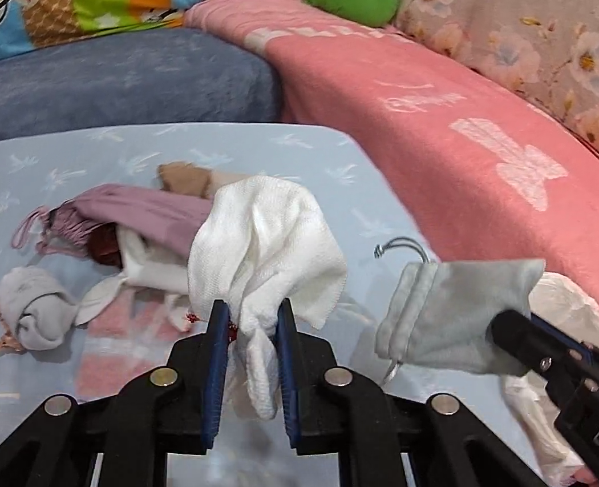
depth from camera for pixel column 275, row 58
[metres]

approx. 0.689 metres

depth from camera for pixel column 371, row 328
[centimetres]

approx. 29.4 centimetres

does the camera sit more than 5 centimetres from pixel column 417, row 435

yep

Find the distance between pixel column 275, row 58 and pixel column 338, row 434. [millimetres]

approx. 764 millimetres

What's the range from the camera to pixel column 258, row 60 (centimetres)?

approx. 71.1 centimetres

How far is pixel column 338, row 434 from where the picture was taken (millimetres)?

approx. 69 millimetres

